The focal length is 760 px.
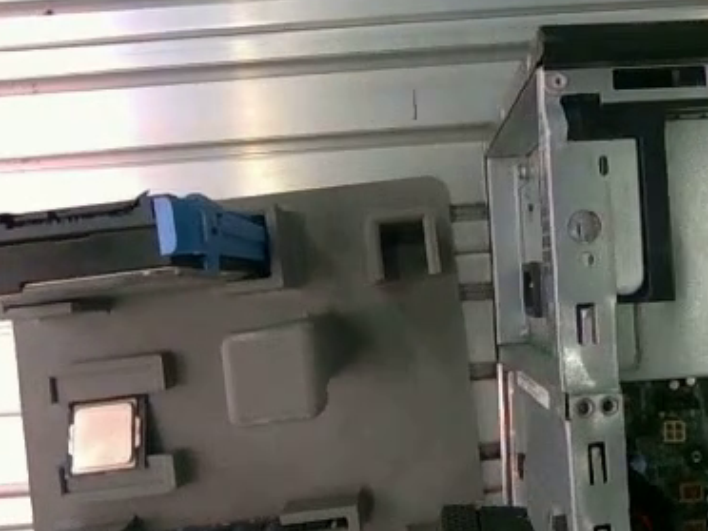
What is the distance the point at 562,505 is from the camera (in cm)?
21.4

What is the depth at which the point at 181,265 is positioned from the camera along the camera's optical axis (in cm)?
23.3

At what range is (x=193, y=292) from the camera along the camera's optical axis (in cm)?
37.7

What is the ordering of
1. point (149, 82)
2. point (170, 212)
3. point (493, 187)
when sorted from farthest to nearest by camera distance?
point (149, 82), point (493, 187), point (170, 212)

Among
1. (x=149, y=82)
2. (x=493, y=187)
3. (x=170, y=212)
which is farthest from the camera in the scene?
(x=149, y=82)

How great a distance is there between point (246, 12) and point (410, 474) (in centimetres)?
24.6

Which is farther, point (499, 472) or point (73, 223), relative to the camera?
point (499, 472)

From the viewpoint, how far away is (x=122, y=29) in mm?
393

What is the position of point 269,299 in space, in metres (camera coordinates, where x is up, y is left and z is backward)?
(-0.017, 0.040, -0.375)

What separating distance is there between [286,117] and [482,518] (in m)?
0.272

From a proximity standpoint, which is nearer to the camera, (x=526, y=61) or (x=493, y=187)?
(x=526, y=61)

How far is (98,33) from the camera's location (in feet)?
1.294

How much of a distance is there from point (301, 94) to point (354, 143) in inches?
1.45

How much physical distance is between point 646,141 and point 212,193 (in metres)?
0.238

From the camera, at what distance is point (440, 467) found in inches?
14.51

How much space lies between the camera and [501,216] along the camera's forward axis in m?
0.364

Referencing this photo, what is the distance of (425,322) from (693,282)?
172mm

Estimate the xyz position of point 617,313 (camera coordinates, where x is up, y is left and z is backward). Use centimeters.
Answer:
(-1.4, -7.6, -21.3)

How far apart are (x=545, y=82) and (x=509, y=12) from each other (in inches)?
7.40

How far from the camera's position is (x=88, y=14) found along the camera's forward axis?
1.297 ft

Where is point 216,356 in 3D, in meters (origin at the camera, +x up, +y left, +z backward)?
(-0.044, 0.066, -0.376)

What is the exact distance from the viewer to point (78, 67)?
0.395 metres

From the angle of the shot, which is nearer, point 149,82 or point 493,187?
point 493,187
